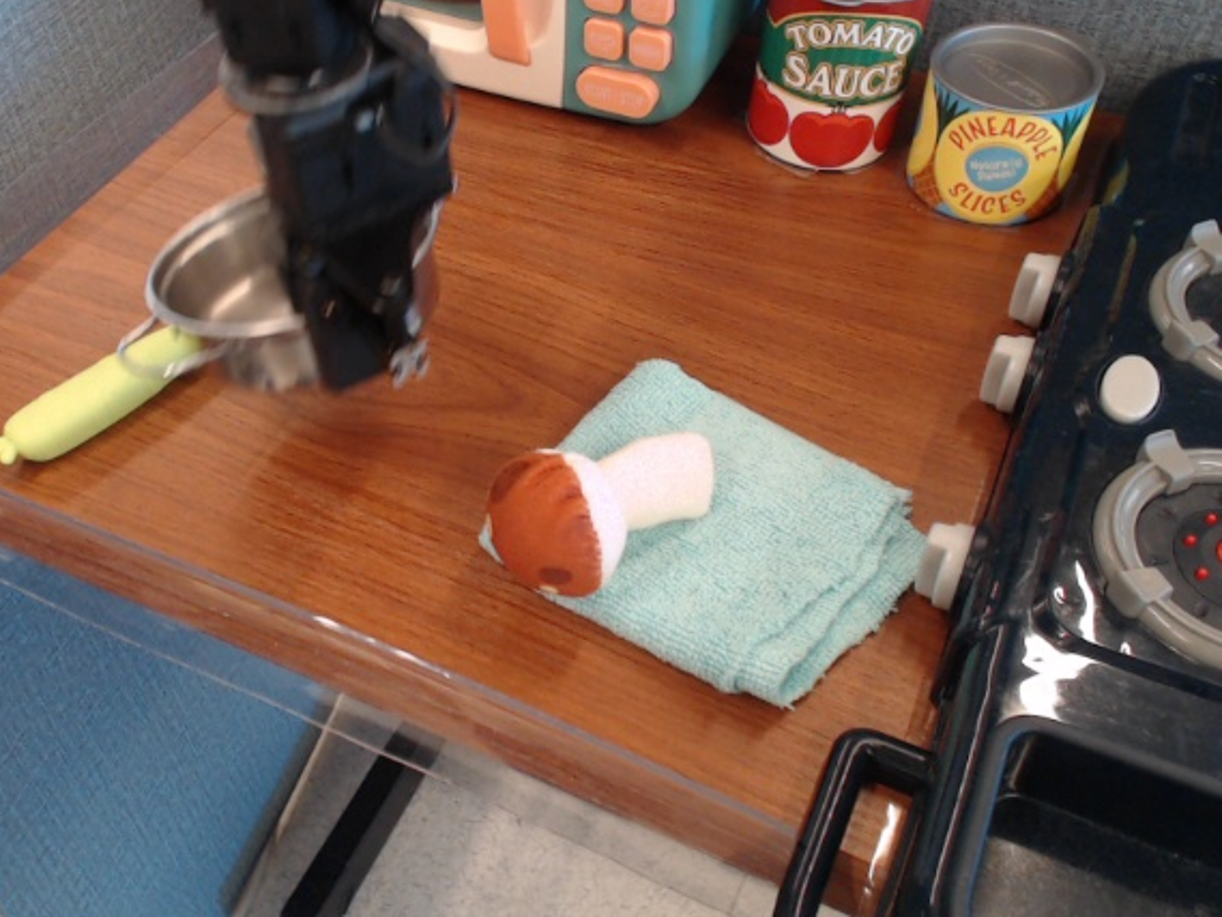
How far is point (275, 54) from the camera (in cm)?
33.3
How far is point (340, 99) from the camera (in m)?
0.337
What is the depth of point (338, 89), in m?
0.336
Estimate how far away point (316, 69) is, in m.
0.333
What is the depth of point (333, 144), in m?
0.351
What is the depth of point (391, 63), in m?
0.346
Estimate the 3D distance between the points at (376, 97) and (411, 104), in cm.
1.1
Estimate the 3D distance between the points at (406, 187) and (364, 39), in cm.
4.3
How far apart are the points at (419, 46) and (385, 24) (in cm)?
1.5
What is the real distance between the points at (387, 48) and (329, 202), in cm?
4.5
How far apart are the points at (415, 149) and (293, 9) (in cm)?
5.8
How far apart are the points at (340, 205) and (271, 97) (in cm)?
4.0
